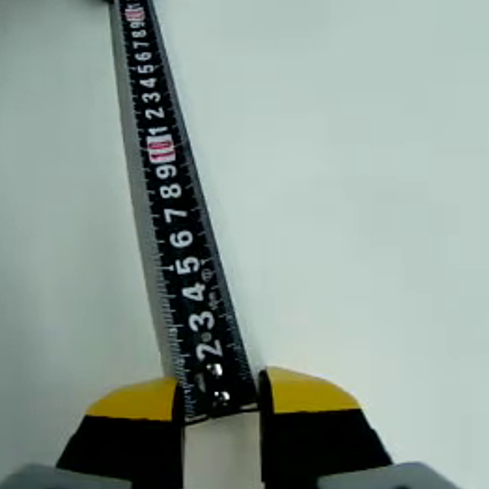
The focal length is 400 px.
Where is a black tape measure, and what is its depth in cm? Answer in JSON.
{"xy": [185, 273], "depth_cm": 13.5}
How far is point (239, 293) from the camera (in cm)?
14.3
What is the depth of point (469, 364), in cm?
12.6
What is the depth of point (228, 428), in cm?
11.8
